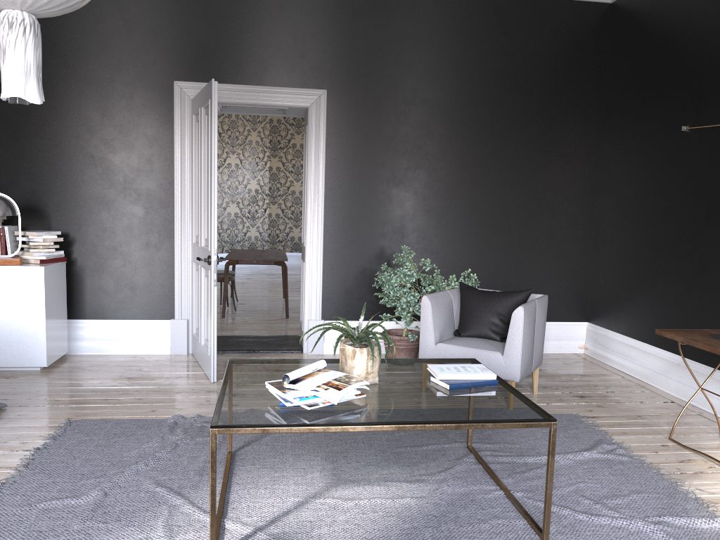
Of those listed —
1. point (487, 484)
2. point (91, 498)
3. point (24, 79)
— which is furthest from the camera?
point (487, 484)

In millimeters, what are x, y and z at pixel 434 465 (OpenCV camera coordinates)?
(423, 1033, 3525)

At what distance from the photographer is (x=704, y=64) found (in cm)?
483

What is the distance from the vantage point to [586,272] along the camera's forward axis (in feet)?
21.2

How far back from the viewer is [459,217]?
20.4 feet

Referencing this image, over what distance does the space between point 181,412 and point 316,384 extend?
1957 mm

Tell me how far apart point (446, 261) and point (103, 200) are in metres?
3.31

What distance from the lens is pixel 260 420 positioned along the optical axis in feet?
8.33

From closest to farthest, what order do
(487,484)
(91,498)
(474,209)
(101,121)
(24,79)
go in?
(24,79) → (91,498) → (487,484) → (101,121) → (474,209)

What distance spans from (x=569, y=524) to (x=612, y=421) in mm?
1706

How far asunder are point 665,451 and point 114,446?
334 centimetres

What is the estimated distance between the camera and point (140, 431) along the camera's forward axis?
12.8 feet

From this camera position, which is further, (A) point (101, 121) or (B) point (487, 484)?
(A) point (101, 121)

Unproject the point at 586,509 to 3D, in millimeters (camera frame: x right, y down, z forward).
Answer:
(1106, 1110, 3049)

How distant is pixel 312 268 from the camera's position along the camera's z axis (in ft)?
19.9

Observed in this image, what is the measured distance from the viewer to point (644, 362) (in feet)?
18.1

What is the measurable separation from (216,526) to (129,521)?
0.42m

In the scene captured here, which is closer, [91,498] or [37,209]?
[91,498]

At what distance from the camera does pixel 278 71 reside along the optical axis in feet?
19.0

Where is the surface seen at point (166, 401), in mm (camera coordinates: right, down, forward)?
(-1403, 864, 4514)

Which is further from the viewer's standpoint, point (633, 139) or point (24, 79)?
point (633, 139)

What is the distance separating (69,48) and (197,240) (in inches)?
79.6

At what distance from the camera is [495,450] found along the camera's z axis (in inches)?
148
